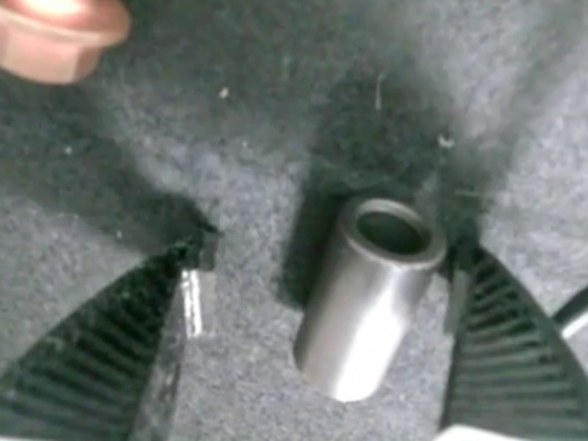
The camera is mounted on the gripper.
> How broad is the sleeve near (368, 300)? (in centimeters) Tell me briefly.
2.0cm
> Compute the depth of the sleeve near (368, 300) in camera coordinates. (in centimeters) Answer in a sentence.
The camera is 12.2cm from the sleeve near (368, 300).
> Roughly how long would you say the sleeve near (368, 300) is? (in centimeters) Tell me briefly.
around 4.4cm
